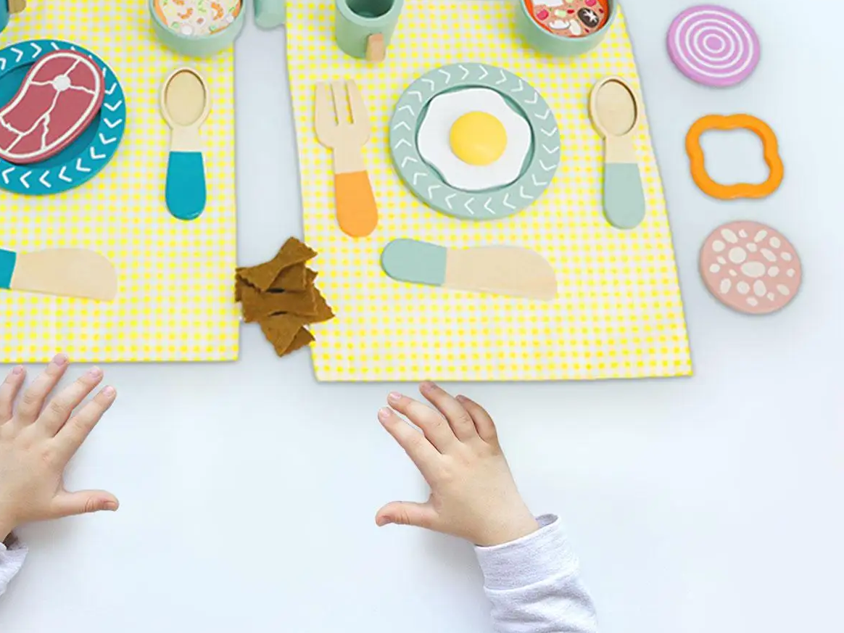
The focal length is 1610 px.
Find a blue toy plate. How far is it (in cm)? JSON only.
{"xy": [0, 93], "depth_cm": 108.2}
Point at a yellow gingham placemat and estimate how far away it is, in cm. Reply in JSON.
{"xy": [559, 223], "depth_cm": 106.6}
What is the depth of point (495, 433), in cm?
101.0
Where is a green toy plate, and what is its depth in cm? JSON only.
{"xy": [438, 185], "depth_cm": 106.1}
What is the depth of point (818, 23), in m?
1.158
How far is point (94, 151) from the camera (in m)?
1.063
